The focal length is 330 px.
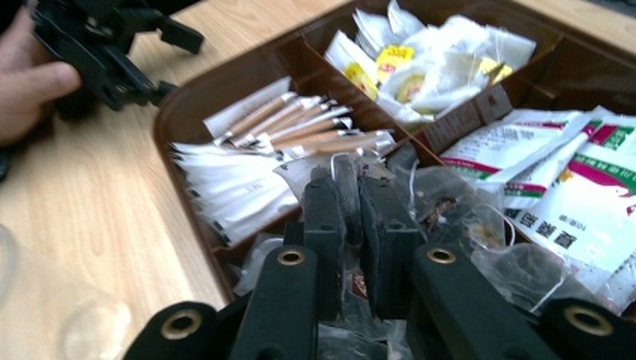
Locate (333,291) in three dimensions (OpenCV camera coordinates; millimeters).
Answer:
(4, 27, 79)

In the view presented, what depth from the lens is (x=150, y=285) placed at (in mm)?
214

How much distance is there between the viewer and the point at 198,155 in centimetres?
20.6

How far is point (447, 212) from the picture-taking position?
0.512ft

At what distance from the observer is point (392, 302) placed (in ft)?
0.26

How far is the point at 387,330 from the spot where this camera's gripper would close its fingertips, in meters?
0.05

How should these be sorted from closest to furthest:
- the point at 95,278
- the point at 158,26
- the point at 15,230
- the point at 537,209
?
the point at 537,209
the point at 95,278
the point at 15,230
the point at 158,26

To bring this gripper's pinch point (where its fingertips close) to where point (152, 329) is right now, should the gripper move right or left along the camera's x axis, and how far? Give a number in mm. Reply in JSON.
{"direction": "left", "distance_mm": 38}

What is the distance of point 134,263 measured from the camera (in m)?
0.23

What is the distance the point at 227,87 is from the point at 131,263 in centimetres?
14.0

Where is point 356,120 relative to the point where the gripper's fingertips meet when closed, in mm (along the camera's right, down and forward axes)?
(18, -49, 106)

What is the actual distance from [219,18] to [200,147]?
23.4 centimetres

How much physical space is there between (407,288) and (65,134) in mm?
354

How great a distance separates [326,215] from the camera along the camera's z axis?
85 mm

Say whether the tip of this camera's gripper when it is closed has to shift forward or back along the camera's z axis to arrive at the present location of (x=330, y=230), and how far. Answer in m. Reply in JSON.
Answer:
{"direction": "back", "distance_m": 0.033}

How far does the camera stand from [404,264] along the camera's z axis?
78 millimetres

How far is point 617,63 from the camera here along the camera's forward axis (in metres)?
0.19

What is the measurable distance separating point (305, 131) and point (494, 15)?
6.46 inches

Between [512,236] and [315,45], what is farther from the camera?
[315,45]

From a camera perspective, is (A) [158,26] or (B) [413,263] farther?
(A) [158,26]

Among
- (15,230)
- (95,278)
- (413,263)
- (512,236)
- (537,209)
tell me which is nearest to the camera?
(413,263)

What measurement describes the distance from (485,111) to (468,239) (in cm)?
11.1

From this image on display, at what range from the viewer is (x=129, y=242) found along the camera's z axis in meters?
0.23

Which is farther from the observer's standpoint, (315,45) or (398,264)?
(315,45)

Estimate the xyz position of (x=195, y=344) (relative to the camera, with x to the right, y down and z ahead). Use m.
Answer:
(-0.020, 0.027, 0.053)

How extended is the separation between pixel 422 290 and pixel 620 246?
138 millimetres

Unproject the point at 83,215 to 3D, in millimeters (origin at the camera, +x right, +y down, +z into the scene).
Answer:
(-183, 27, 253)
